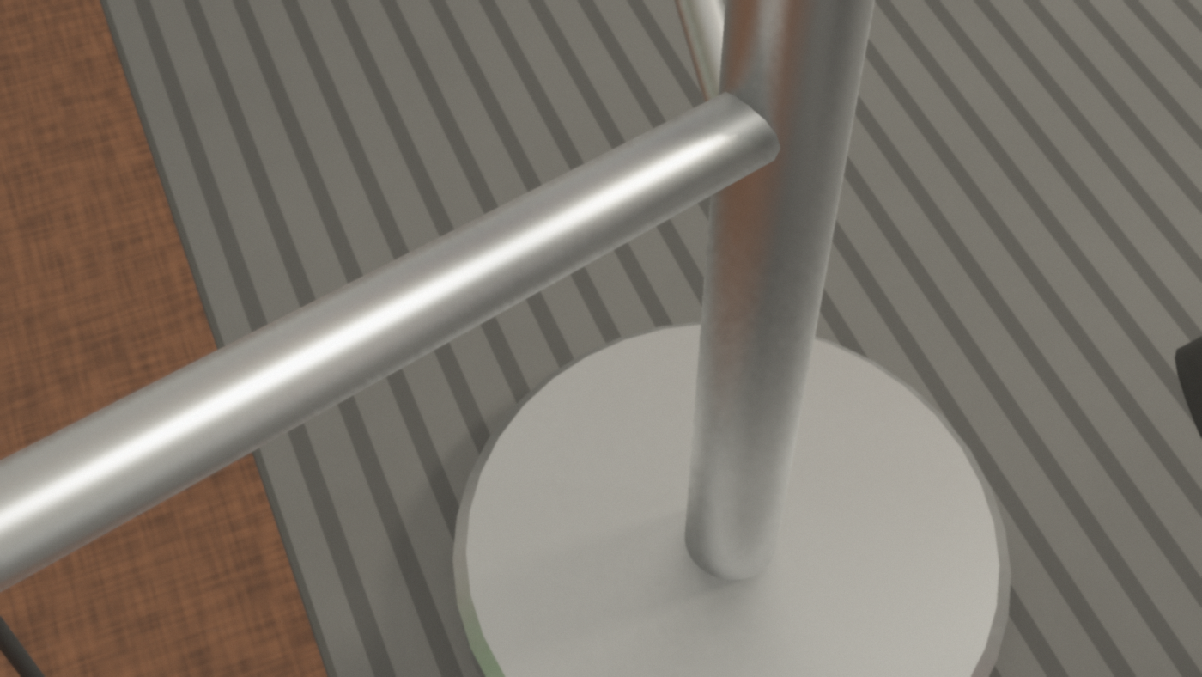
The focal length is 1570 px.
How far is pixel (1193, 660) from me, looking through this camera?
33 centimeters
what's the real distance pixel (290, 226) to pixel (379, 82)
5 centimeters
Looking at this photo, what's the depth of pixel (597, 212)?
19 centimeters
Is pixel (799, 433) or pixel (379, 82) the nearer one?
pixel (799, 433)
Depth ordering question: pixel (841, 657) in front of pixel (290, 226) relative to the camera? (yes/no)
yes
How far is pixel (554, 374) from me, looking through this camera?
35 centimeters
Estimate how far pixel (554, 374) lies from pixel (597, 212) in the physical scene.
16 centimeters
